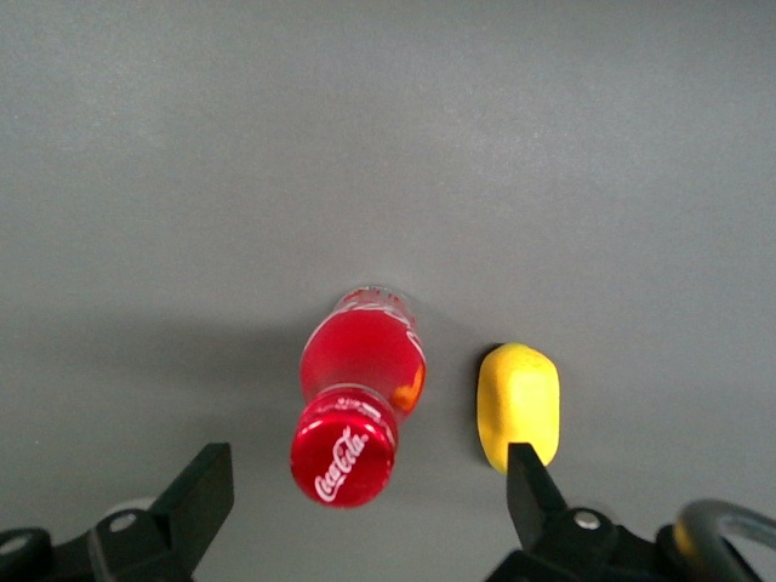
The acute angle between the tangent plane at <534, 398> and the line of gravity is 82°.
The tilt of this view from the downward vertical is 7°.
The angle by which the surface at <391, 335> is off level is 74°.
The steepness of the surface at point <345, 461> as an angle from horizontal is 5°.
